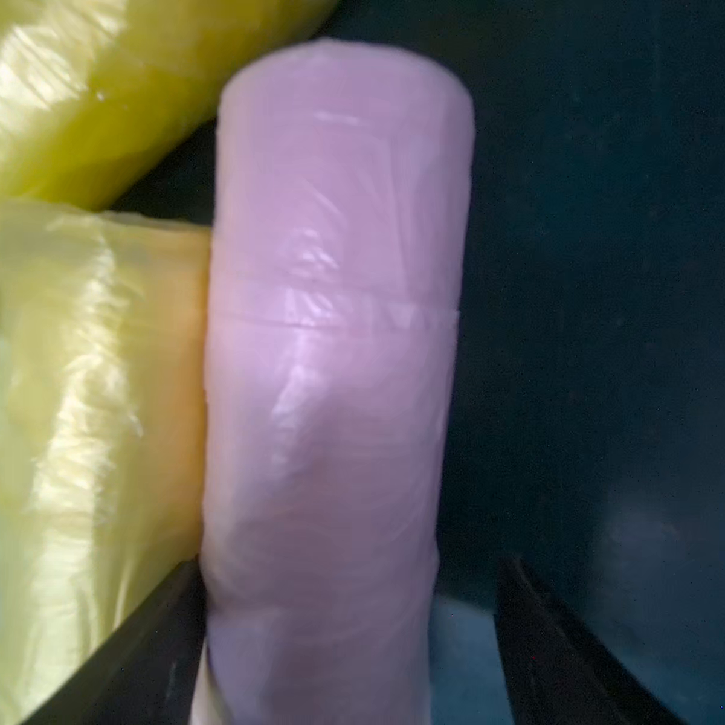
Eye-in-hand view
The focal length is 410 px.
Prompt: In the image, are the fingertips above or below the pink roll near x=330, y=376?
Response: Below

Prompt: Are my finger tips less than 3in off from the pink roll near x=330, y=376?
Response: Yes

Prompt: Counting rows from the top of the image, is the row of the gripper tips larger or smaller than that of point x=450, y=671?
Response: Smaller

